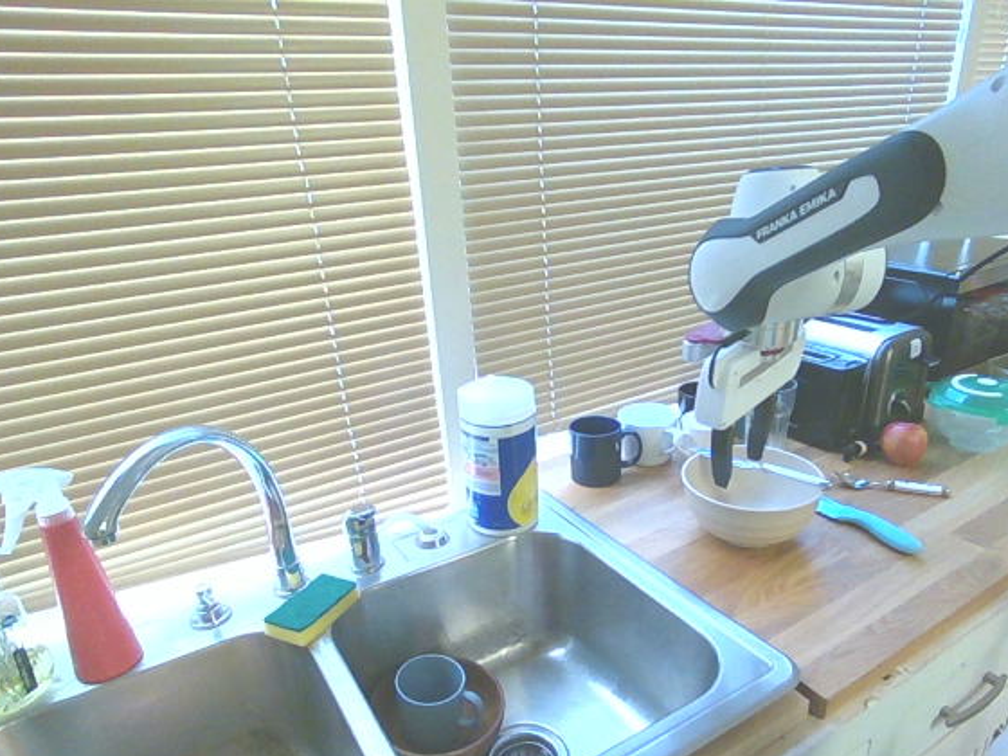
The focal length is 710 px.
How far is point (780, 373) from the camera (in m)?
0.836
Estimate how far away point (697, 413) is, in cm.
76.6
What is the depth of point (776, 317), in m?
0.643
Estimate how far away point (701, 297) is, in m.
0.648
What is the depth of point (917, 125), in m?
0.469
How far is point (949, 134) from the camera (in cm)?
44.8
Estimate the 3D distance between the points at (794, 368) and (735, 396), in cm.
15.5
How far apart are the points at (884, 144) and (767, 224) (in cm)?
10.7
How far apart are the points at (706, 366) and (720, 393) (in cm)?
3.2
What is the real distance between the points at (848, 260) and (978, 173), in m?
0.188
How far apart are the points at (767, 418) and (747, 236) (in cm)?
33.5
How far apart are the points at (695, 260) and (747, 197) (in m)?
0.116
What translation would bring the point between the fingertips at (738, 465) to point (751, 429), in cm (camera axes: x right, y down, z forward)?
2.1, -4.4, 1.6
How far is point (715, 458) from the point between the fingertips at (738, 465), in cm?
6.1
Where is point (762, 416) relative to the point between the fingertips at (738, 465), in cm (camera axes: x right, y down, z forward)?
2.9, -6.0, 0.0
